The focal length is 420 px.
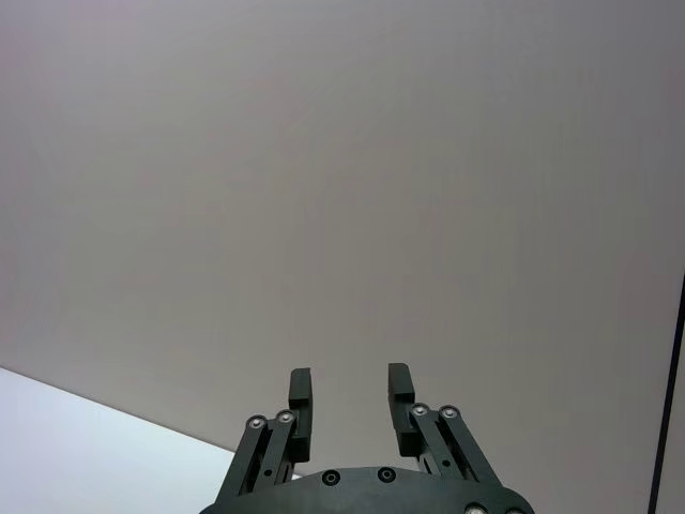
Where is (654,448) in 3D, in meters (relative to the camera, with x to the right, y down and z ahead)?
(0.220, 0.134, 0.293)

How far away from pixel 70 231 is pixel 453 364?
0.506 m

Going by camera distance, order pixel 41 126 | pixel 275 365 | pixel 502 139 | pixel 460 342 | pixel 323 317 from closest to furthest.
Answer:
1. pixel 502 139
2. pixel 460 342
3. pixel 323 317
4. pixel 275 365
5. pixel 41 126

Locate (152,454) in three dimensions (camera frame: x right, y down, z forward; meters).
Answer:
(-0.204, 0.214, 0.453)

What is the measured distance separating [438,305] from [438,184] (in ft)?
0.325

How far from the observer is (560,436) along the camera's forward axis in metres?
0.321

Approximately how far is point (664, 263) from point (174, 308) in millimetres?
462

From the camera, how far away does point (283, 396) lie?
1.435 feet

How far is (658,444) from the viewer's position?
0.959ft

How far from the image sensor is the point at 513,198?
0.313 m

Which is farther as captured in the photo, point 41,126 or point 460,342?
point 41,126

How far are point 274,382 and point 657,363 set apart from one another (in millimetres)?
330

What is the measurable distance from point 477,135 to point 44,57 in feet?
1.738

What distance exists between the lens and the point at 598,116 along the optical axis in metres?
0.282

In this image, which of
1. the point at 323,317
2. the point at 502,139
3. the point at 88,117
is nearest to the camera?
the point at 502,139

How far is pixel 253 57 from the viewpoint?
394 mm

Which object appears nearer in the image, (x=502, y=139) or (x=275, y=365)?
(x=502, y=139)

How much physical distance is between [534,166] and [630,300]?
4.47 inches

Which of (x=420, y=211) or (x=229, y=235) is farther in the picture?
(x=229, y=235)

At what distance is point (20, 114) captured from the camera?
554mm

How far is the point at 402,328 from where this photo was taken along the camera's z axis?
1.204 feet

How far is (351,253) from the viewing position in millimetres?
380

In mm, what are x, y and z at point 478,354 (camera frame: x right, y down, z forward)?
(112, 79, 340)
